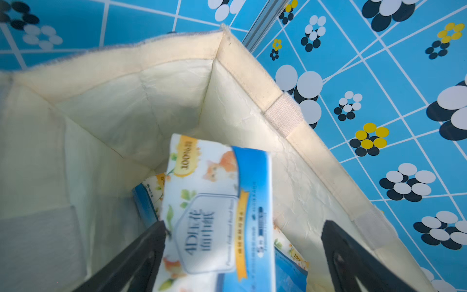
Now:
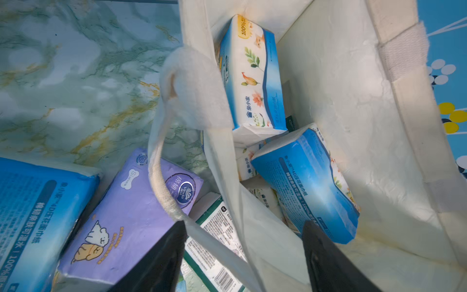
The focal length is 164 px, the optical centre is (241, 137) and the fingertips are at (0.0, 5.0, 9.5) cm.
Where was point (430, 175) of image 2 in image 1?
[352, 212]
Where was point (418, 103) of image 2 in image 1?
[314, 150]
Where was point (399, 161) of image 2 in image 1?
[324, 204]
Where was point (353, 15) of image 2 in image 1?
[234, 94]
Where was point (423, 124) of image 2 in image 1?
[326, 166]
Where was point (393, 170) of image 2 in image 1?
[322, 214]
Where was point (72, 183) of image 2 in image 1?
out of view
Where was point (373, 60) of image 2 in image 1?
[263, 124]
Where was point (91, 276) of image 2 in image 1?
out of view
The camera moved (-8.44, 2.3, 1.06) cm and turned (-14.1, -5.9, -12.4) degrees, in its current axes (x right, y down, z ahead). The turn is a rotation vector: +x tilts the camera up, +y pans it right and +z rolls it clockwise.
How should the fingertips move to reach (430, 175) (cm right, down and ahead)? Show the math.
In image 1: (352, 212)
Lens distortion: small
Corrected for the turn = (352, 212) rotated by (14.1, 5.9, 12.4) degrees = (351, 194)
Shift in x = 351 - 430 = -79 px
Pixels from centre = 351 - 241 = 110 px
Depth = (focal length × move right - pixels from centre × move ahead) / shift = (164 × (-8.44) - 110 × 1.06) / (-79) = (-1384.16 - 116.6) / (-79) = -1500.76 / (-79) = 19.0 cm
Right of the camera ≈ 22.1 cm
Down from the camera ≈ 4.2 cm
Offset = (right, down, depth) - fingertips = (22.1, 4.2, 19.0) - (0.0, 5.0, 9.5) = (22.1, -0.8, 9.5) cm
Between the fingers? no
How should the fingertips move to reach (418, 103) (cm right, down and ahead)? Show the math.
In image 1: (314, 150)
Lens distortion: small
Corrected for the turn = (314, 150) rotated by (14.1, 5.9, 12.4) degrees = (335, 127)
Shift in x = 335 - 418 = -83 px
Pixels from centre = 335 - 241 = 94 px
Depth = (focal length × move right - pixels from centre × move ahead) / shift = (164 × (-8.44) - 94 × 1.06) / (-83) = (-1384.16 - 99.64) / (-83) = -1483.8 / (-83) = 17.9 cm
Right of the camera ≈ 19.5 cm
Down from the camera ≈ -3.4 cm
Offset = (right, down, depth) - fingertips = (19.5, -3.4, 17.9) - (0.0, 5.0, 9.5) = (19.5, -8.4, 8.4) cm
Between the fingers? no
